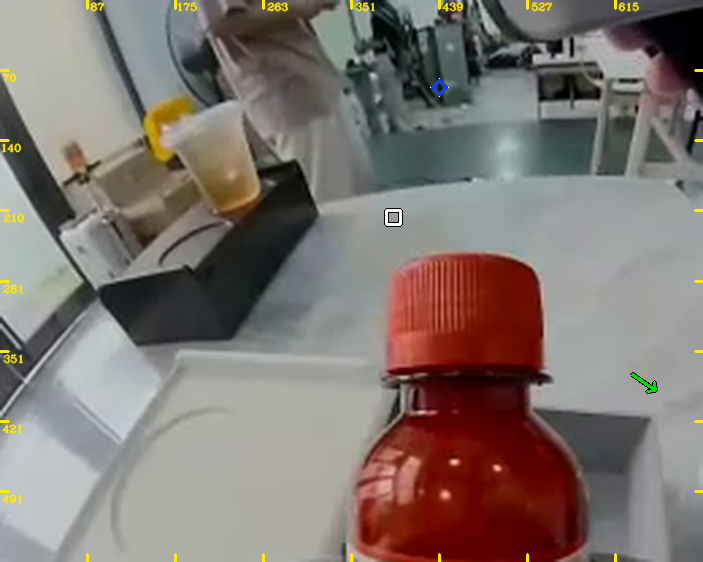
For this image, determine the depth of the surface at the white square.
492 millimetres
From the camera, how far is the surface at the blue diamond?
4271 millimetres
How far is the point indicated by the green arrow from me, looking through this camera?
196 millimetres
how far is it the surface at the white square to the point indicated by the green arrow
353 millimetres
